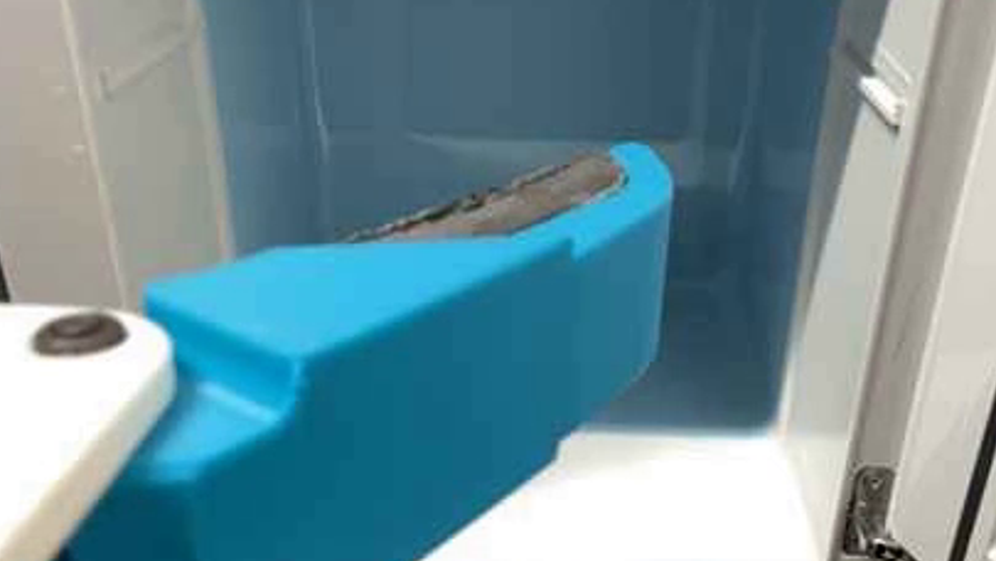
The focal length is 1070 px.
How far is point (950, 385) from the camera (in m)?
0.288
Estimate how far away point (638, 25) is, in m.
0.457
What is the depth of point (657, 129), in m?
0.481
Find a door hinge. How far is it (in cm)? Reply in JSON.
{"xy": [869, 537], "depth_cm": 32.6}
